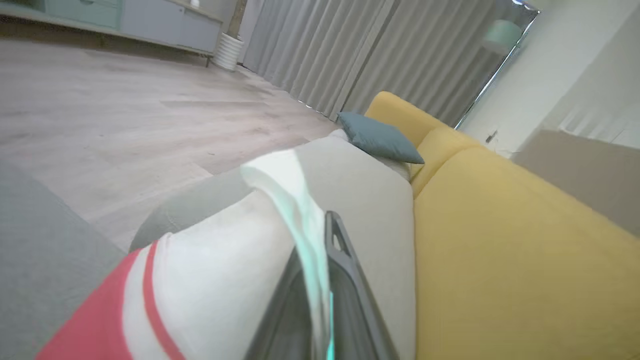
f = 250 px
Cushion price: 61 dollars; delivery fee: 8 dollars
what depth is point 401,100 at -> 8.0 ft
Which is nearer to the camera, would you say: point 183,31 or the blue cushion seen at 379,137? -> The blue cushion seen at 379,137
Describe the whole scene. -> A dark gripper holds a thin white and teal item above a sofa with a pale seat and a coloured backrest. A cushion lies at the far end, and red and white fabric is at the lower left. Behind are closed grey curtains, a white pot and a low cabinet on a wood-look floor.
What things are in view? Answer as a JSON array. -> ["sofa", "cushion", "curtains", "plant pot", "cabinet", "gripper", "white and teal item", "red and white fabric", "wood-look floor"]
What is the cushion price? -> 61 dollars
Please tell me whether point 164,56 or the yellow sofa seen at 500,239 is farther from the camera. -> Point 164,56
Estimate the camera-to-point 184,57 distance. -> 8.4 ft
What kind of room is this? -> A living room
